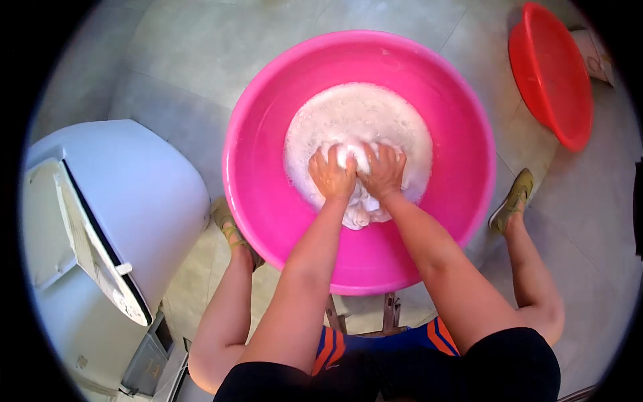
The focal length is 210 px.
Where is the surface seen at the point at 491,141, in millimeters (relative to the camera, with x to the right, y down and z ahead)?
(254, -110, 250)

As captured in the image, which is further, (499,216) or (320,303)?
(499,216)

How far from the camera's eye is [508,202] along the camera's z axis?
1.603ft

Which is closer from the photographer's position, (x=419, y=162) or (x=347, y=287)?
(x=347, y=287)

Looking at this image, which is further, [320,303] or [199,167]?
[199,167]

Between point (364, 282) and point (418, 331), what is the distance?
0.642 ft

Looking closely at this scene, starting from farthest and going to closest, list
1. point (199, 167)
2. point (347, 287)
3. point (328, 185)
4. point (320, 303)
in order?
point (199, 167) > point (328, 185) > point (347, 287) > point (320, 303)

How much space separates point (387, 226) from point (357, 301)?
1.285ft

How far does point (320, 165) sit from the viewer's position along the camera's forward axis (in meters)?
0.438

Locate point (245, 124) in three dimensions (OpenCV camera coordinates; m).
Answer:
(-0.140, -0.130, 0.275)

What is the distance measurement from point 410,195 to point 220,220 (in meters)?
0.534

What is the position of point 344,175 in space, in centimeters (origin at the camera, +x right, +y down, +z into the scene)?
(1.7, -7.0, 42.9)

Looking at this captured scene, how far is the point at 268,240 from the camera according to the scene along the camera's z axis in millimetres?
379

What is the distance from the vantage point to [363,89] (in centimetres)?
39.0

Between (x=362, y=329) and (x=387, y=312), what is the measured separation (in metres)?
0.302

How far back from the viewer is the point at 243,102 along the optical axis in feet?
0.827

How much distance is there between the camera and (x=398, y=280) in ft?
1.321

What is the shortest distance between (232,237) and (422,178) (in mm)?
532

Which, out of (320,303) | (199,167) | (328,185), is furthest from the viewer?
(199,167)

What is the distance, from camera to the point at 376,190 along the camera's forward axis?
1.480 ft

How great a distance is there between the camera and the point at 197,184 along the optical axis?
48.9 centimetres

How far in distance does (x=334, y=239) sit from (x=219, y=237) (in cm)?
45.2

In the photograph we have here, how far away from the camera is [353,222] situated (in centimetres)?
52.8
